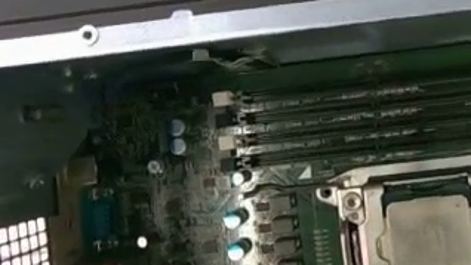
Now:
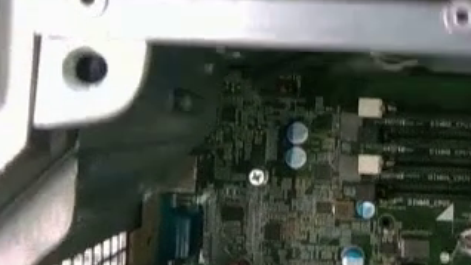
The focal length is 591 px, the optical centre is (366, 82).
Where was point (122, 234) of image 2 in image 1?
[39, 219]
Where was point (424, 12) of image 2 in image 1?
[67, 37]
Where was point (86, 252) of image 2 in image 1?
[0, 230]
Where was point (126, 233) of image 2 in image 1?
[44, 218]
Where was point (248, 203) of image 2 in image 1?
[152, 188]
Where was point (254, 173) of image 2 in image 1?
[151, 164]
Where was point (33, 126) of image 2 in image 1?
out of view
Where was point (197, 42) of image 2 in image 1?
out of view
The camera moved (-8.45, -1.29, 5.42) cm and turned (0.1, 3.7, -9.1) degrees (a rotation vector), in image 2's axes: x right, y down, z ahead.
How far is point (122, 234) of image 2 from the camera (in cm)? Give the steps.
Same point in image 1: (39, 219)
Lens distortion: small
Without the rotation = (39, 219) rotated by (-0.1, -3.7, 9.1) degrees = (-31, 167)
Shift in x = -31 − 122 = -153 px
Pixels from centre = -31 − 366 = -397 px
Depth = (focal length × move right − pixels from centre × move ahead) ÷ shift = (591 × (-8.45) − (-397) × 5.42) ÷ (-153) = (-4993.95 − (-2151.74)) ÷ (-153) = -2842.21 ÷ (-153) = 18.6 cm
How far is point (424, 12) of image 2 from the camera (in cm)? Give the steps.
Same point in image 1: (67, 37)
Lens distortion: small
Without the rotation = (67, 37) rotated by (-0.1, -3.7, 9.1) degrees = (29, -15)
Shift in x = 29 − 424 = -395 px
Pixels from centre = 29 − 366 = -337 px
Depth = (focal length × move right − pixels from centre × move ahead) ÷ shift = (591 × (-8.45) − (-337) × 5.42) ÷ (-395) = (-4993.95 − (-1826.54)) ÷ (-395) = -3167.41 ÷ (-395) = 8.0 cm
